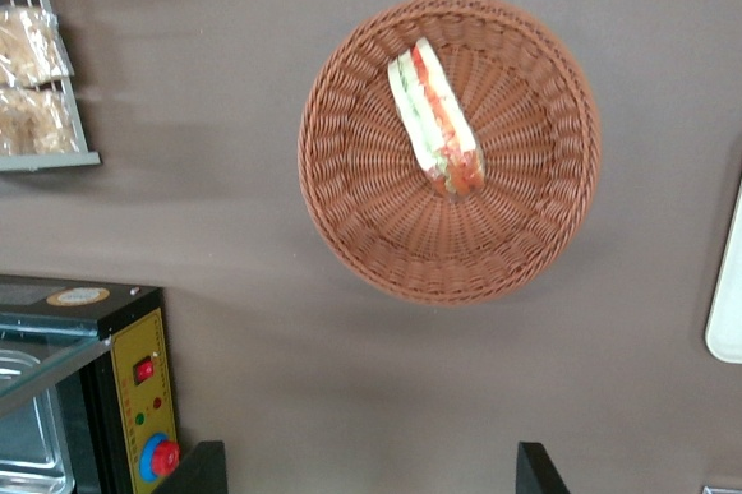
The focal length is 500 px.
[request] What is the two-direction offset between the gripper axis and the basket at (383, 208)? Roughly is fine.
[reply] 1 in left and 3 in up.
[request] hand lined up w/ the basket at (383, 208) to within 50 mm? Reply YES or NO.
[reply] NO.
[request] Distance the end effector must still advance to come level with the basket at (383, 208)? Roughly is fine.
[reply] ~16 in.
